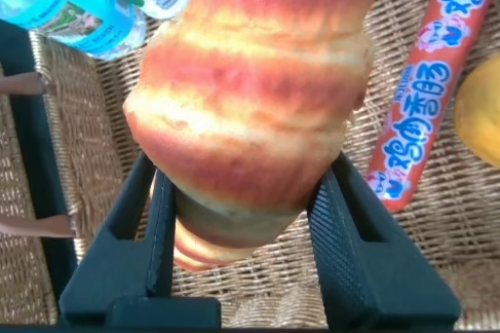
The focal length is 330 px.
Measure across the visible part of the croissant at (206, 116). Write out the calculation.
True span ≈ 5.8 cm
Endpoints: (126, 116), (349, 116)
Apparent span = 349 - 126 = 223 px
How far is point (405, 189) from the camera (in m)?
0.193
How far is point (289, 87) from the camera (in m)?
0.075
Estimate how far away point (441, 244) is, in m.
0.209
